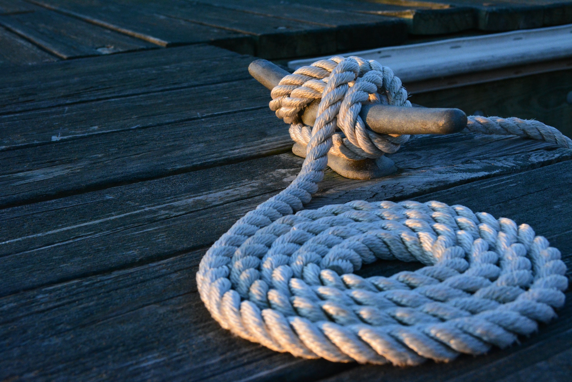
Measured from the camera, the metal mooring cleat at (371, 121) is 34.4 inches away.
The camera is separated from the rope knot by 34.8 inches.
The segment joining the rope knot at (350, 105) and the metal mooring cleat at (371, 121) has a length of 1.2 inches.
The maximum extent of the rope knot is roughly 6.4 inches.
